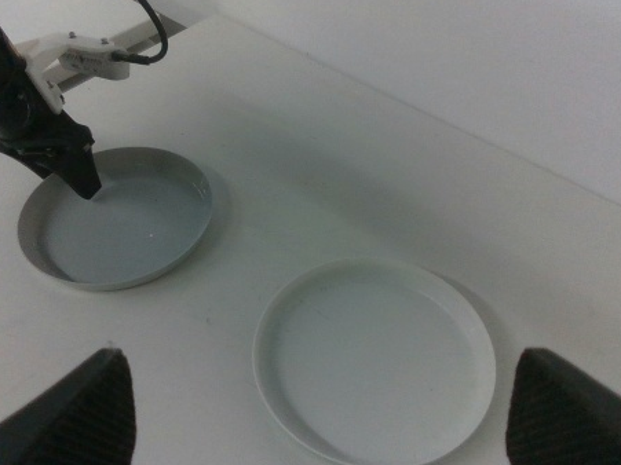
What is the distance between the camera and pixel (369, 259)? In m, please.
About 0.557 m.

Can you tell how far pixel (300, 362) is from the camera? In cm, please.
About 49.4 cm.

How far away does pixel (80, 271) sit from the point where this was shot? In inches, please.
About 21.8 in.

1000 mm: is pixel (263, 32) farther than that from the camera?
No.

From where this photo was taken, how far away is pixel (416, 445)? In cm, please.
About 44.9 cm.

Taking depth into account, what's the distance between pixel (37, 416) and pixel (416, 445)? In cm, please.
About 39.9 cm.

